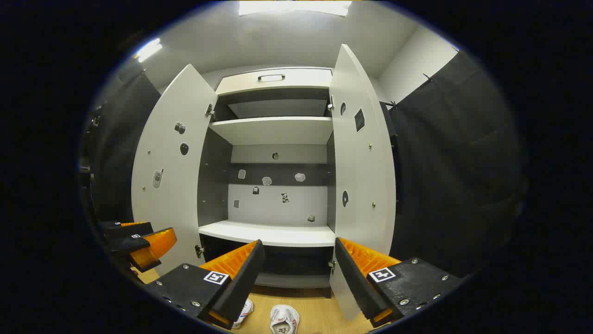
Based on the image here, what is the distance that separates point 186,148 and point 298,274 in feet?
2.05

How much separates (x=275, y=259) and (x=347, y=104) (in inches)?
27.84

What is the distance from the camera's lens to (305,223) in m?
0.67

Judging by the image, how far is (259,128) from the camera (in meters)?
0.55

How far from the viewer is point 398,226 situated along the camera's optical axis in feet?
2.47

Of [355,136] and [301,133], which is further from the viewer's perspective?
[301,133]

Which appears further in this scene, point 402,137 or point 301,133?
point 402,137

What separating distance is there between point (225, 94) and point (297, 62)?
72.85 inches

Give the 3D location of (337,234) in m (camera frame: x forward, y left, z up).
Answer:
(0.353, -0.108, -0.193)

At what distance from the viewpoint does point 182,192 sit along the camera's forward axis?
34.9 cm

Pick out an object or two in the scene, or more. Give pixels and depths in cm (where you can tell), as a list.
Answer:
- shoe (283,320)
- cabinet (273,232): 51.0 cm

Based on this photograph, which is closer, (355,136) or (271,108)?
(355,136)

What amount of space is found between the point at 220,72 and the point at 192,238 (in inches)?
96.42

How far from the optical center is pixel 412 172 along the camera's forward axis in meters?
0.79

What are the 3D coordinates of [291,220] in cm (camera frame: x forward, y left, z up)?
(67.0, 3.0, -26.9)

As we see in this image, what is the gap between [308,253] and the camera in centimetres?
59.9

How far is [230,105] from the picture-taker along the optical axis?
59.4 centimetres

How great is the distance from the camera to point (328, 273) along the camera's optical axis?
1.385ft
